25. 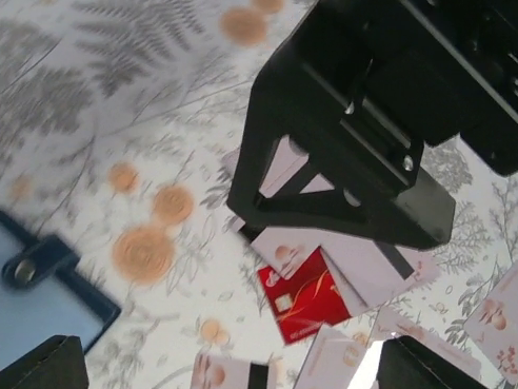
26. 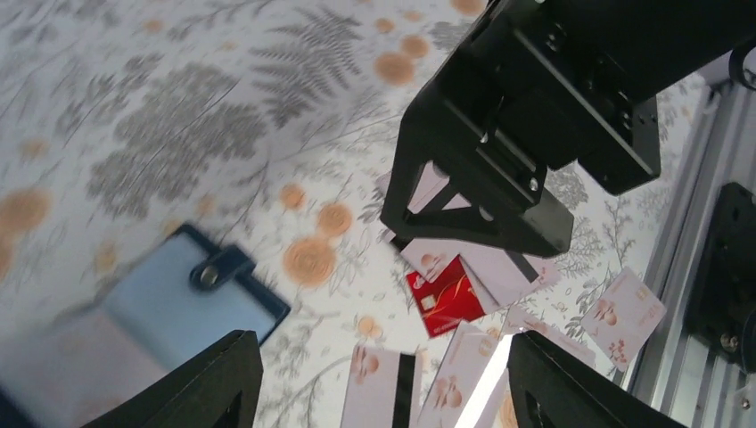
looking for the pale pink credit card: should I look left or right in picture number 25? right
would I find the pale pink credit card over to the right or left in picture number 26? right
